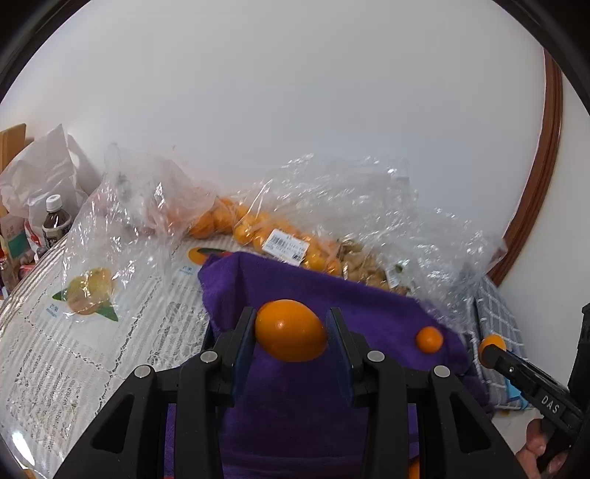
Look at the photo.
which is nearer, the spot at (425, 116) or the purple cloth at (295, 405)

The purple cloth at (295, 405)

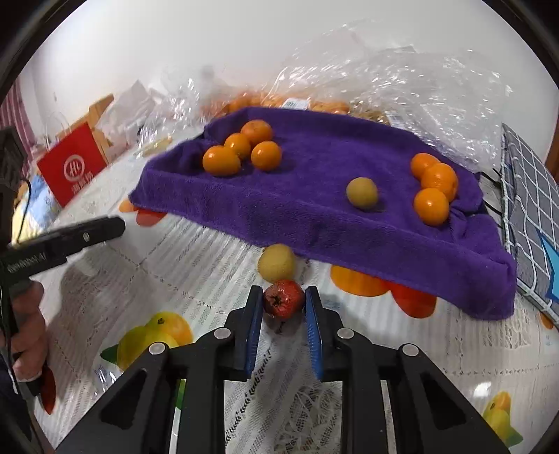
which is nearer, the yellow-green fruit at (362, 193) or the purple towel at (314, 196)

The yellow-green fruit

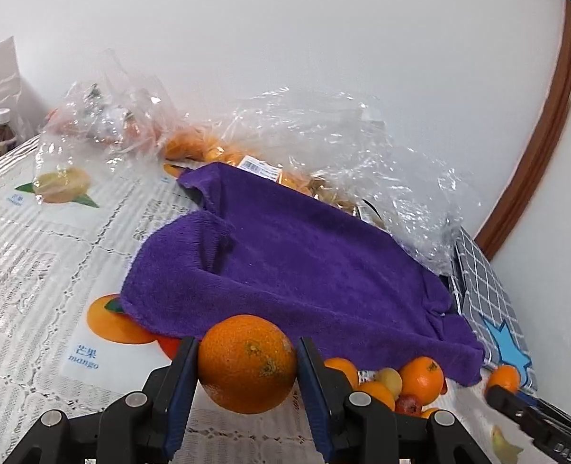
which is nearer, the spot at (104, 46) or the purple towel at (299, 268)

The purple towel at (299, 268)

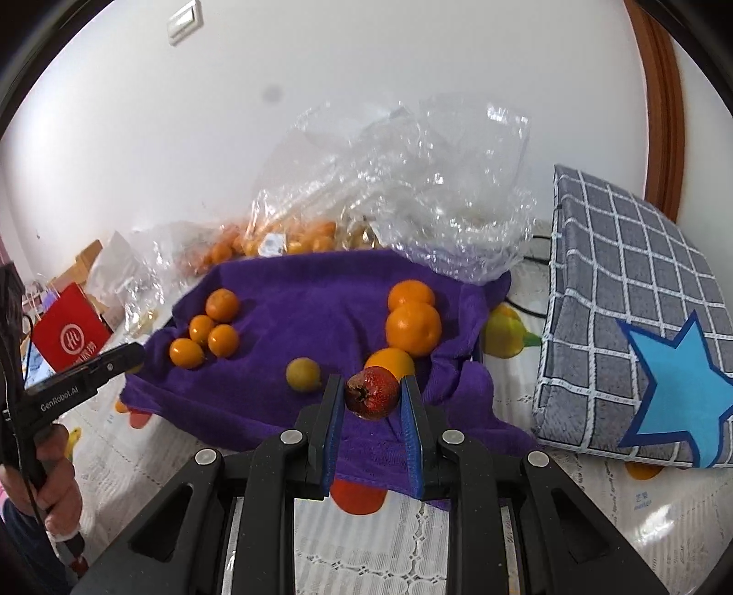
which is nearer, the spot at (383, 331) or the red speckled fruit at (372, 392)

The red speckled fruit at (372, 392)

